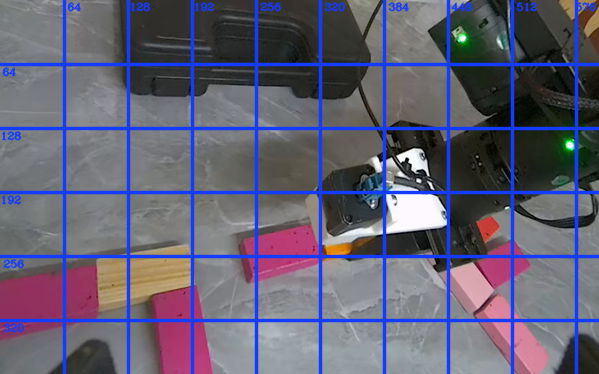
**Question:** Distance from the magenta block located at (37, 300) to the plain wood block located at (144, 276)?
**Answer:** 6.0 centimetres

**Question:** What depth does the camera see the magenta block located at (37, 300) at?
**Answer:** 29.9 centimetres

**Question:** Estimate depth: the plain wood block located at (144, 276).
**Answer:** 32.6 centimetres

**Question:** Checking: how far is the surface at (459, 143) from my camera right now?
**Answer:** 30.3 centimetres

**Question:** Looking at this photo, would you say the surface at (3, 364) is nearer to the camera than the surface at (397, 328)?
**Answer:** Yep

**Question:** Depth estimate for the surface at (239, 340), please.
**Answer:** 34.1 centimetres

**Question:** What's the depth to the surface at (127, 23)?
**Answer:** 36.6 centimetres

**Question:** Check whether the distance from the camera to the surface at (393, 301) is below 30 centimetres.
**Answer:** Nope

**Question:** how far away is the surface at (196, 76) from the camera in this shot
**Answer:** 39.4 centimetres

